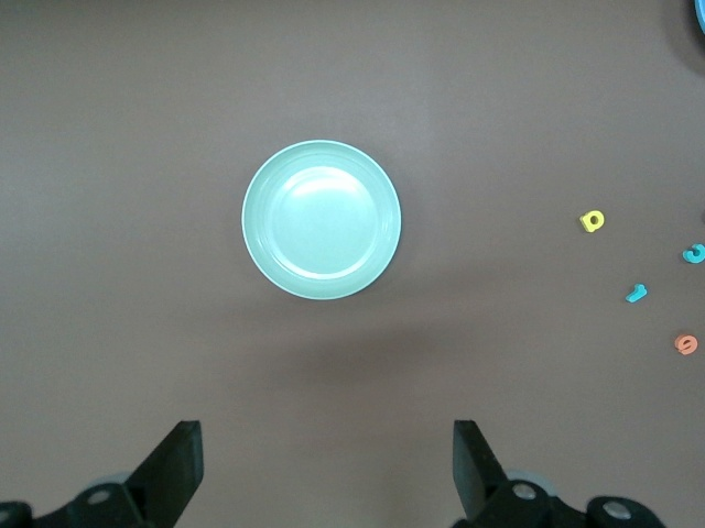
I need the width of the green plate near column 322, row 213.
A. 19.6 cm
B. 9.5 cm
A.
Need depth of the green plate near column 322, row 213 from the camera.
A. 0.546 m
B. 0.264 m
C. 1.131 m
A.
